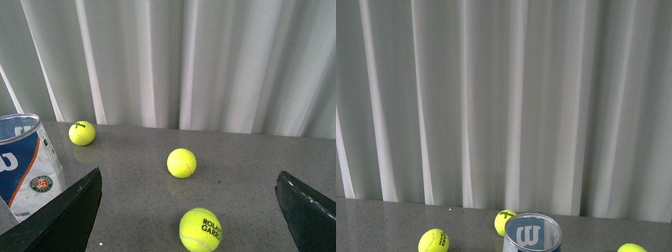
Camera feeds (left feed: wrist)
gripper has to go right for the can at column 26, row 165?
No.

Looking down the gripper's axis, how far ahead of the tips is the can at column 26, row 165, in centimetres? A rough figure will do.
13 cm.

